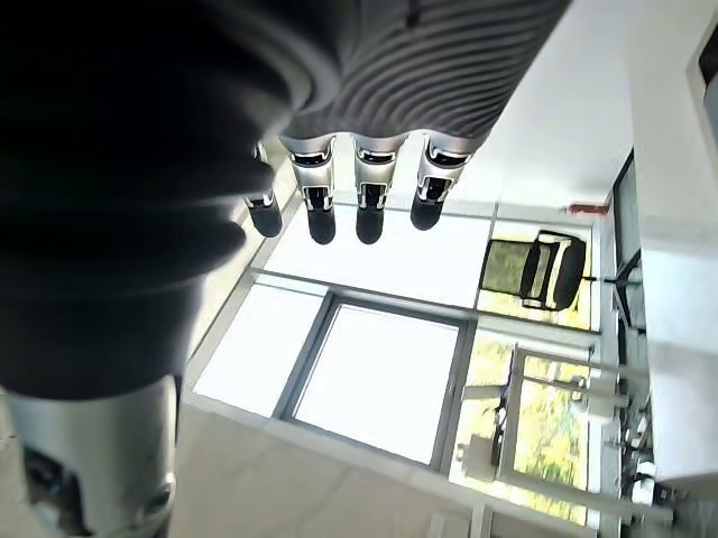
Prompt: Report the point-to-point distance between the surface at (82, 411) and the surface at (324, 237). (in m) No need to be exact. Answer in a sentence.
Response: Measured in 3D, the distance from the surface at (82, 411) to the surface at (324, 237) is 0.14 metres.

Prompt: From the camera's point of view, is the surface at (388, 52) or the surface at (340, 118) farther away? Answer in a sentence.
Response: Of the surface at (340, 118) and the surface at (388, 52), the more distant from the viewpoint is the surface at (340, 118).

Prompt: Which is the far one, the surface at (324, 237) or the surface at (388, 137)? Answer in a sentence.
Response: Seen from the camera, of the surface at (324, 237) and the surface at (388, 137) the further one is the surface at (324, 237).

Prompt: What depth does the camera see the surface at (82, 411) at? (in m) No need to be exact. Answer in a sentence.
Response: The z-distance from the camera to the surface at (82, 411) is 0.06 metres.

Prompt: Judging from the image, how far is the surface at (388, 52) from the surface at (158, 370)? (in m) No need to be exact. Answer in a sentence.
Response: The direct distance between the surface at (388, 52) and the surface at (158, 370) works out to 0.07 metres.

Prompt: Depth check: is the surface at (321, 235) in front of the surface at (158, 370) from the camera's point of view? (yes/no)
Response: No.

